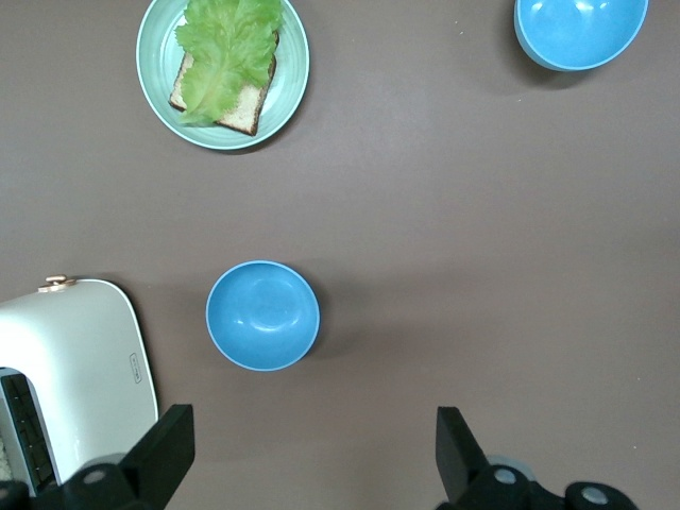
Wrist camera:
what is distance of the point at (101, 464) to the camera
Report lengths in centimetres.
10.8 centimeters
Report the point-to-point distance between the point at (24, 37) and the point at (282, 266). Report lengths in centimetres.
41.6 centimeters
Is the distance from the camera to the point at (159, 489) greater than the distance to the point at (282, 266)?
nope
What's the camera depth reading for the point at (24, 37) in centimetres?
49.3 centimeters
